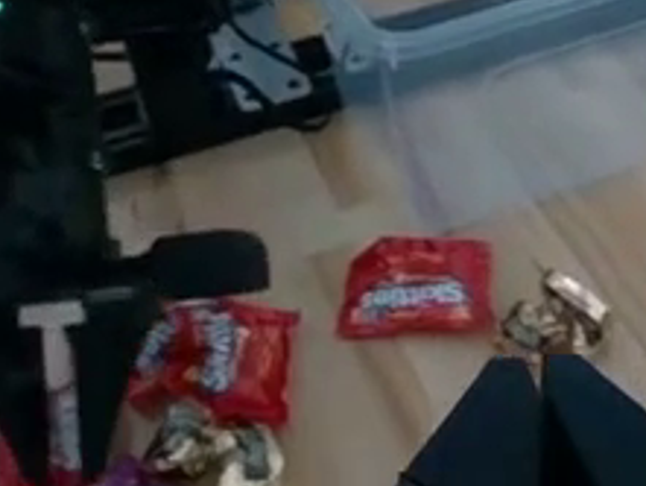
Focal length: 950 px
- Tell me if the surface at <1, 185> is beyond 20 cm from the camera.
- Yes.
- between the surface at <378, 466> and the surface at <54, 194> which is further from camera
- The surface at <378, 466> is farther.
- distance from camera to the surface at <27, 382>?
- About 41.6 cm.
